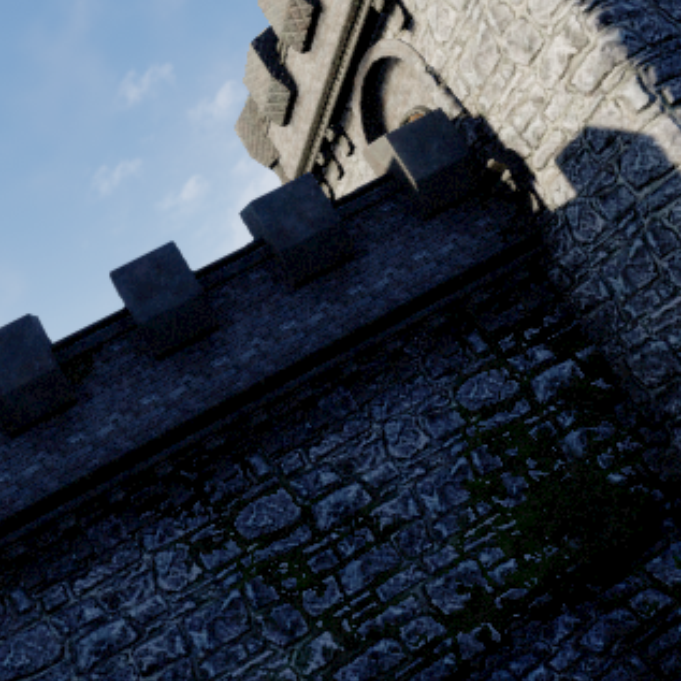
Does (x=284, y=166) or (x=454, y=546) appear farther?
(x=284, y=166)

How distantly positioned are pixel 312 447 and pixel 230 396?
1.87 metres

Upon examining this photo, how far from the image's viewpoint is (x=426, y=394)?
13715mm

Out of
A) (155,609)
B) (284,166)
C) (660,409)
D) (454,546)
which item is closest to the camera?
(155,609)

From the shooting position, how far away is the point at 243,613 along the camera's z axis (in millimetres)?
11890

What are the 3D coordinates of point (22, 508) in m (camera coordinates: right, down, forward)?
(-5.69, 3.00, 11.49)

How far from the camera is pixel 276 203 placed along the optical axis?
534 inches

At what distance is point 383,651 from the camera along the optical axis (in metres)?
12.0

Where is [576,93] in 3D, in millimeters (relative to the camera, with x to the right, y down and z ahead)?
(3917, -4062, 12791)

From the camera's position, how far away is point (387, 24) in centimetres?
1612

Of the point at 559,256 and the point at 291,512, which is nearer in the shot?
the point at 291,512

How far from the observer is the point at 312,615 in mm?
12027

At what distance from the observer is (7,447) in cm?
1187

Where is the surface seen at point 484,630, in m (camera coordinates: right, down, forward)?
(2.61, 5.36, 12.33)

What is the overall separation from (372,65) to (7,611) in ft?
46.4

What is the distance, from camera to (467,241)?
1435 cm

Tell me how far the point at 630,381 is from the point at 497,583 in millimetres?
4779

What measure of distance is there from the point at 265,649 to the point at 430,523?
3868 millimetres

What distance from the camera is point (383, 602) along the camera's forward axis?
1227cm

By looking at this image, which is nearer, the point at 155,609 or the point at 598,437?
the point at 155,609

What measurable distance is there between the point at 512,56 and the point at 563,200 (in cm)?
274

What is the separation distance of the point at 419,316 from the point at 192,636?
7413mm

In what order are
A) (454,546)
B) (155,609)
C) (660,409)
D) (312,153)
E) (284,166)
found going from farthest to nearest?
(284,166)
(312,153)
(660,409)
(454,546)
(155,609)
